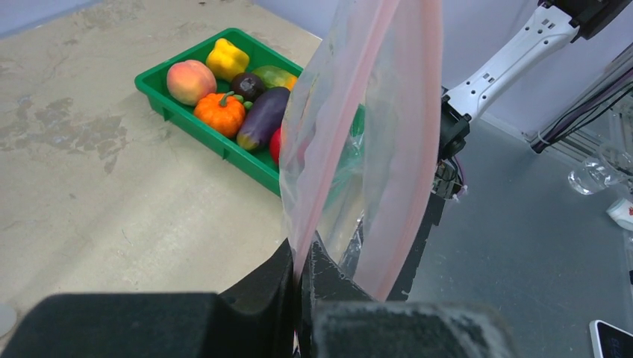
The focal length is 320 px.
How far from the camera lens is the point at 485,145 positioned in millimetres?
736

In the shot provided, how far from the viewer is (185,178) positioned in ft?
1.643

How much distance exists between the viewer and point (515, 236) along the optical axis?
1.978ft

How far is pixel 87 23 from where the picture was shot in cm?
63.6

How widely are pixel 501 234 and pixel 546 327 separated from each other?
16.3 cm

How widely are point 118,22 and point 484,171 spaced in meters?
0.835

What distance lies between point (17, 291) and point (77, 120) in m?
0.269

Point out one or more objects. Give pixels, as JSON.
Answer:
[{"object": "zipper", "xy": [407, 149]}]

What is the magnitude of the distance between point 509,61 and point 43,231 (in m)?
0.692

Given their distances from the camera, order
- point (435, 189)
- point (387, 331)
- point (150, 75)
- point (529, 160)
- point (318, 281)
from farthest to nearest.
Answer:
point (529, 160), point (435, 189), point (150, 75), point (318, 281), point (387, 331)

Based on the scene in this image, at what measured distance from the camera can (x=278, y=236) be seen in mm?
489

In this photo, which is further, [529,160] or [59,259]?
[529,160]

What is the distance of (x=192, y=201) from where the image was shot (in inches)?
19.04

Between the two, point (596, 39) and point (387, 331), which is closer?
point (387, 331)

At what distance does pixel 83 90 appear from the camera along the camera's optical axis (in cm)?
54.3

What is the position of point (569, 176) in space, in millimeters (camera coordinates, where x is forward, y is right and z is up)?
(741, 581, 13)

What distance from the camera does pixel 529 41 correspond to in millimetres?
470

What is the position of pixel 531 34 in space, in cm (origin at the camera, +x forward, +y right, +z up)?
(46.9, 31.0, 21.8)
